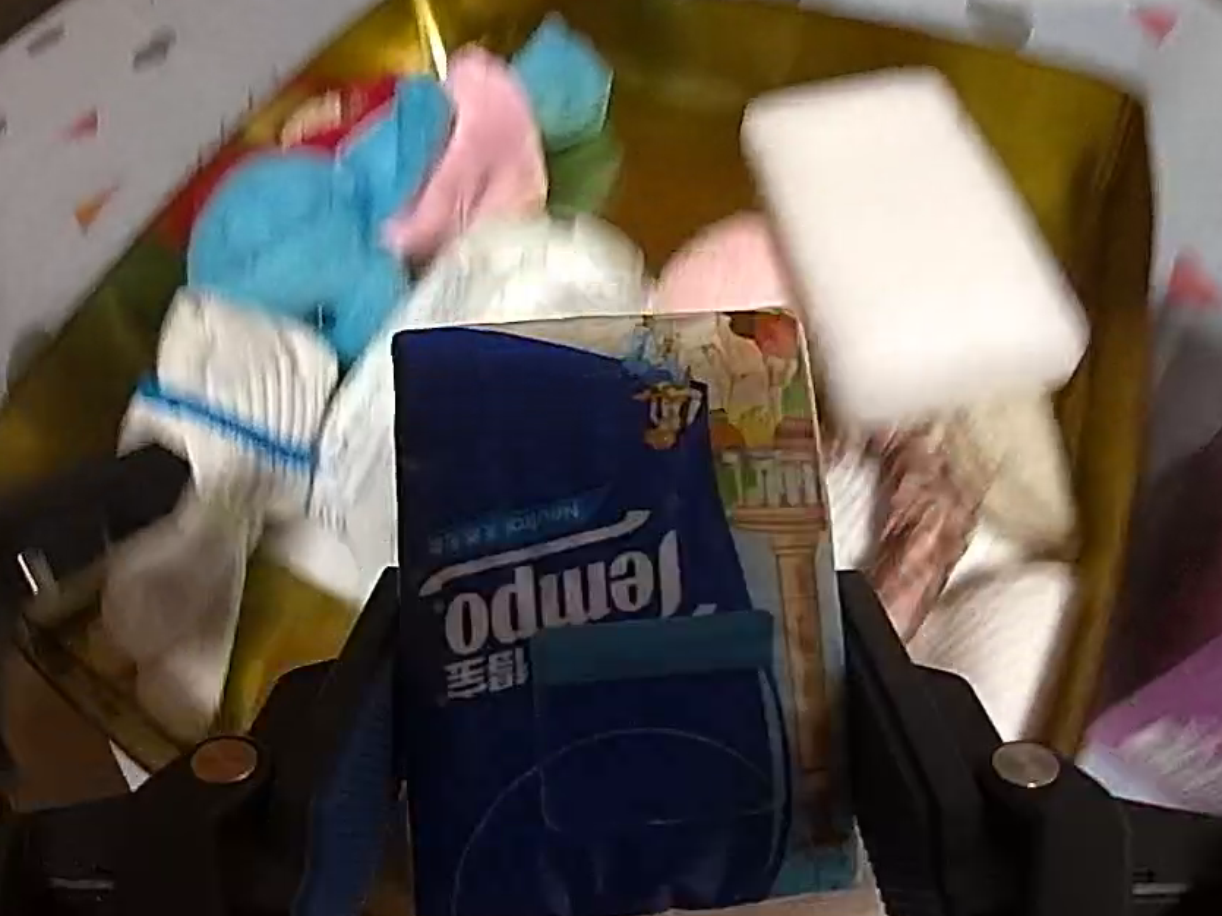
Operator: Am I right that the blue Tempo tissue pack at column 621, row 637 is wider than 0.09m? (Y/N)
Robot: N
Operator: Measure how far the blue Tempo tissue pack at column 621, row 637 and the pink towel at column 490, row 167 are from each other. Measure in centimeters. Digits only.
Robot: 19.6
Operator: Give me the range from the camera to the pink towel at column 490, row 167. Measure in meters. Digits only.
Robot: 0.267
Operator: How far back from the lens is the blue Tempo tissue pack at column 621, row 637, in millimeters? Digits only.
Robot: 95
